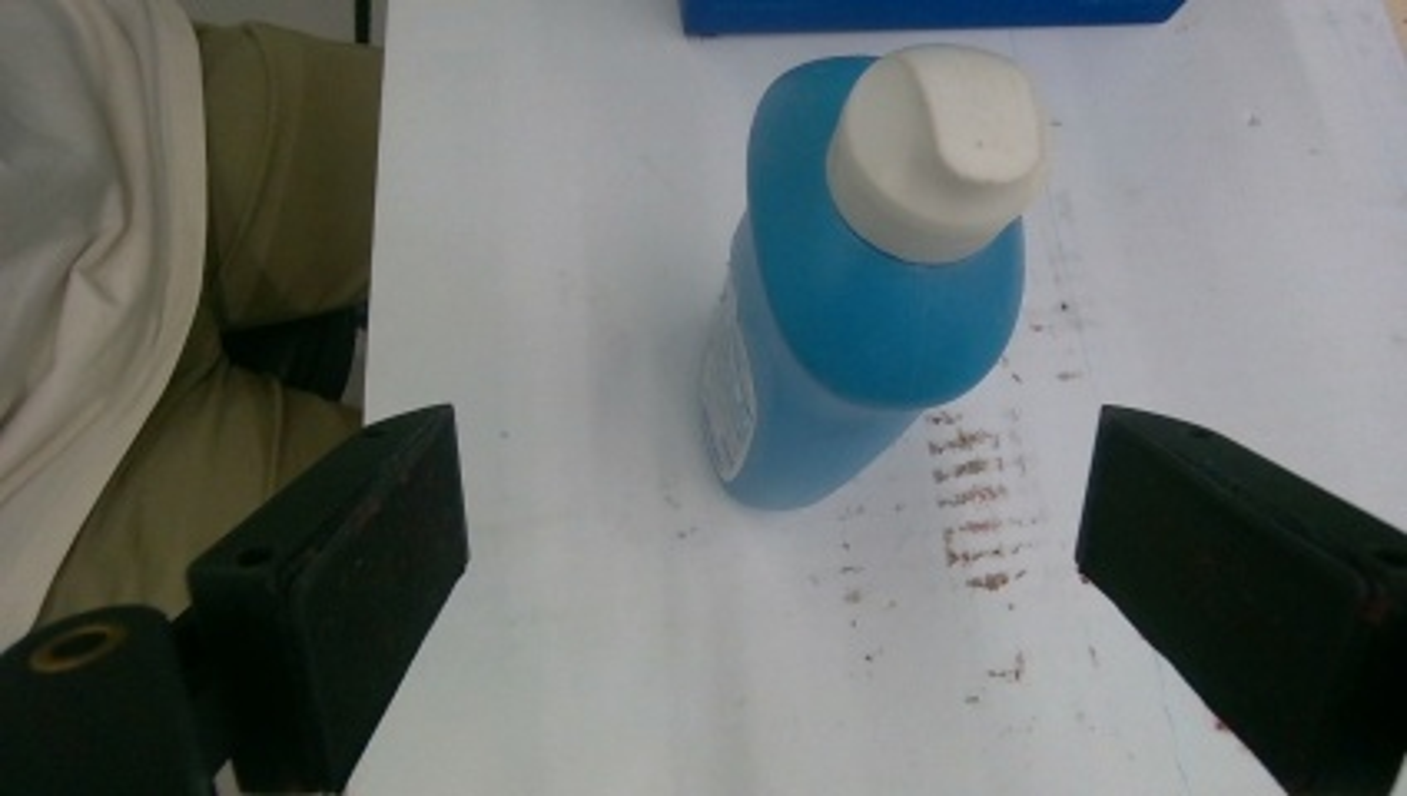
To fit around the white cap, the fingers should spread 1.2 inches.
